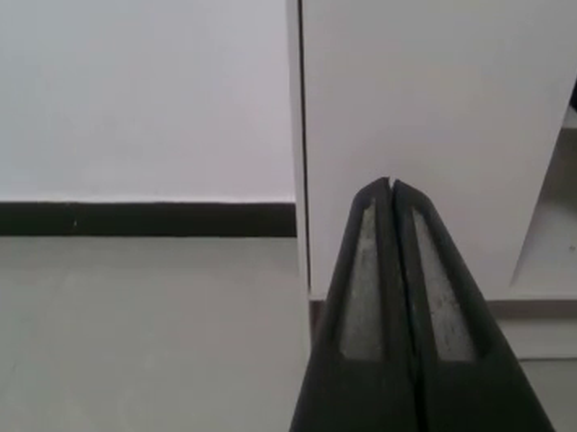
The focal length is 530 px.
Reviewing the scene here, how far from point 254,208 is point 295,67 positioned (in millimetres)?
452

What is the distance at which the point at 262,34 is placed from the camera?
2.267ft

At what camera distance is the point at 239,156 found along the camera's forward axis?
810 mm

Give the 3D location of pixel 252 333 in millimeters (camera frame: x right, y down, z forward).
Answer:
(-49, 166, 760)

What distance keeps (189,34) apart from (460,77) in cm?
39.7

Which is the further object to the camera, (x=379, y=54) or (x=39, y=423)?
(x=39, y=423)

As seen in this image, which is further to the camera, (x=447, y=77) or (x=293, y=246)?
(x=293, y=246)

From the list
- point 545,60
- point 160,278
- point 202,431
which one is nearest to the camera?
point 545,60

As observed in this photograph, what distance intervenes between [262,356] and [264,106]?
13.62 inches

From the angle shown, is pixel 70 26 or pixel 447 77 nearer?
pixel 447 77

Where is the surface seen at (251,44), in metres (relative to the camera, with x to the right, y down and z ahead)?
(-0.047, -0.223, 0.700)

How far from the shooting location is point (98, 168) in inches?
33.03

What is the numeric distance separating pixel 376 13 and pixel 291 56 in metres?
0.07

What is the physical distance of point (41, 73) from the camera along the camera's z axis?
0.75m

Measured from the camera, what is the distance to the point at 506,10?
0.40 meters

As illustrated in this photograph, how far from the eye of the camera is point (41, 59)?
2.418 feet

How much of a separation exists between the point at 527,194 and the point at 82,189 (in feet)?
2.17

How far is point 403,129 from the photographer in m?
0.46

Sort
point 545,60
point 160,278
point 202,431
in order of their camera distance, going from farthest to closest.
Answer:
point 160,278
point 202,431
point 545,60

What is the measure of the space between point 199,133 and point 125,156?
121mm

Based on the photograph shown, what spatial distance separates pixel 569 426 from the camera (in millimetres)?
625

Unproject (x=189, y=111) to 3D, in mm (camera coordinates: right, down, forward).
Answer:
(-137, -148, 769)

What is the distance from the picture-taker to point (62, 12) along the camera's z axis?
696mm
